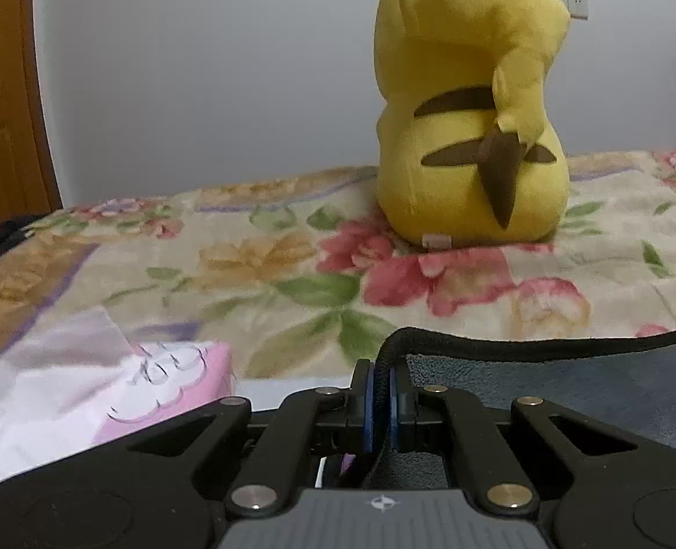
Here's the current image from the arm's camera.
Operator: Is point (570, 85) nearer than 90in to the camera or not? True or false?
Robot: true
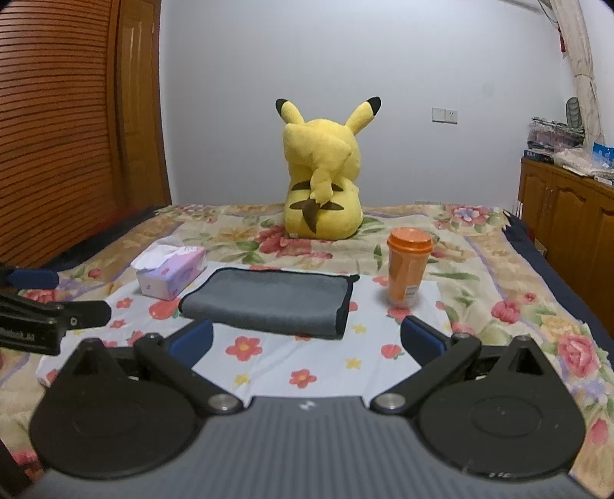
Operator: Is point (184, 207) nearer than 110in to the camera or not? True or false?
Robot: true
